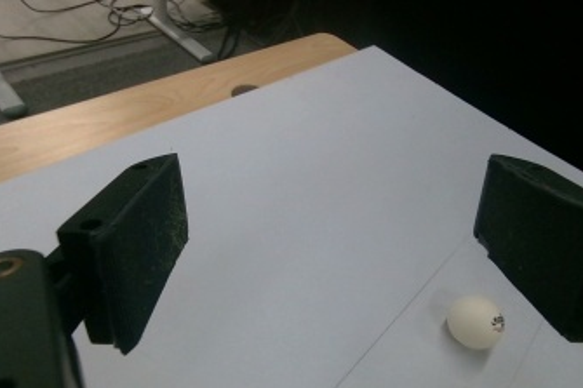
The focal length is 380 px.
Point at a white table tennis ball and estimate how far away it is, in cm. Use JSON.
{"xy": [475, 322], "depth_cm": 27.4}
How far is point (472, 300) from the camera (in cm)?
28.6
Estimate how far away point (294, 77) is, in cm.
52.3
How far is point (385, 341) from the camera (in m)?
0.286
